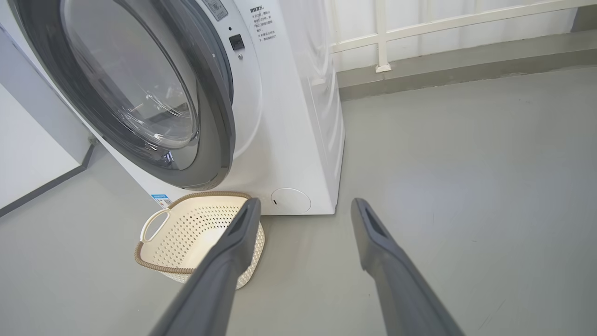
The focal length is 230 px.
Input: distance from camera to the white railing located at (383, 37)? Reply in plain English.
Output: About 100.8 cm from the camera.
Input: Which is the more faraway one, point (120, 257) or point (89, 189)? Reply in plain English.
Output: Point (89, 189) lies farther out.
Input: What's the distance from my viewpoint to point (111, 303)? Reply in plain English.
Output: Around 60.2 cm.
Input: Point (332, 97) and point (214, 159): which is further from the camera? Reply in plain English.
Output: It would be point (332, 97).
